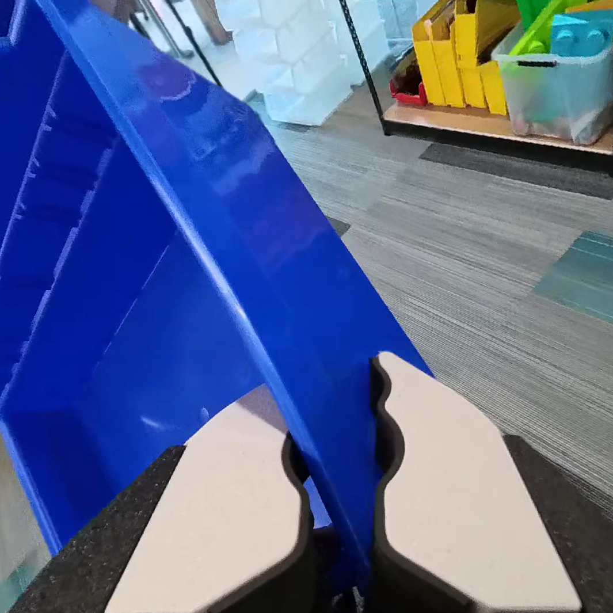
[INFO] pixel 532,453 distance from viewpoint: 3 in
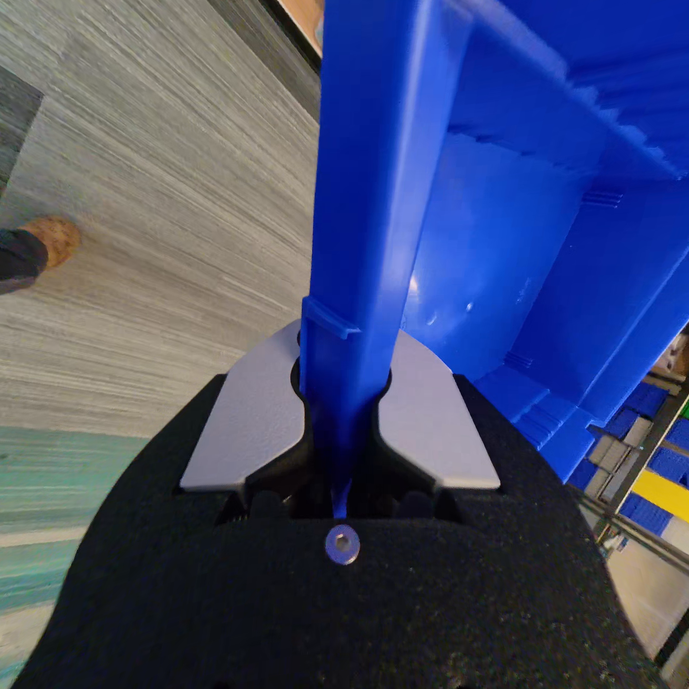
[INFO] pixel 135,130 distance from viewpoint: 32 in
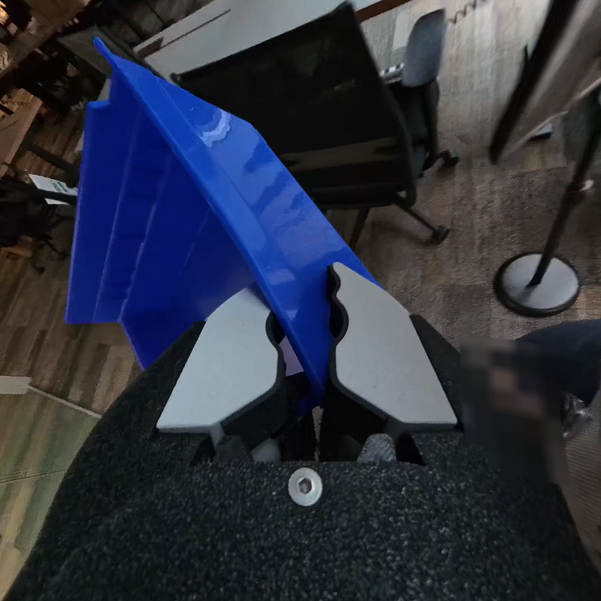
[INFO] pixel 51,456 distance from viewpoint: 82 in
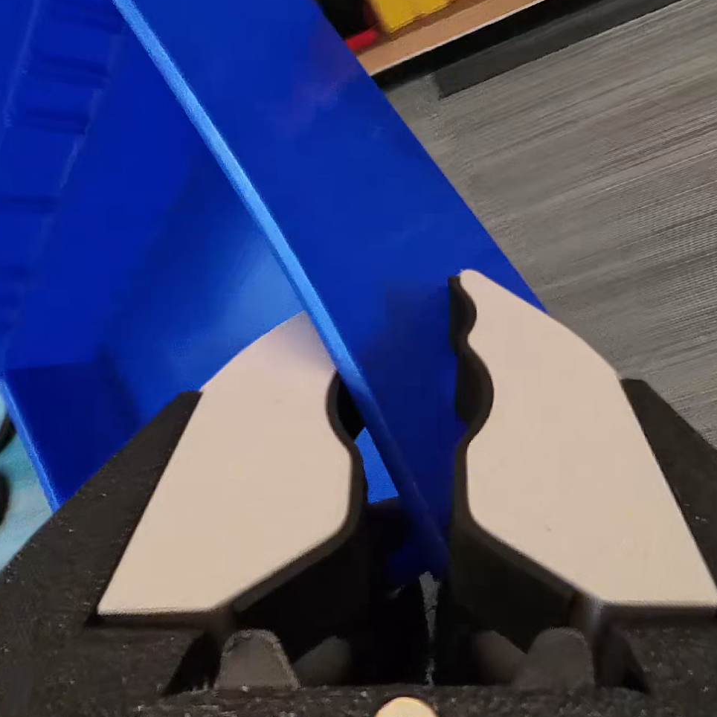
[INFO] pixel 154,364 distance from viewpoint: 13 in
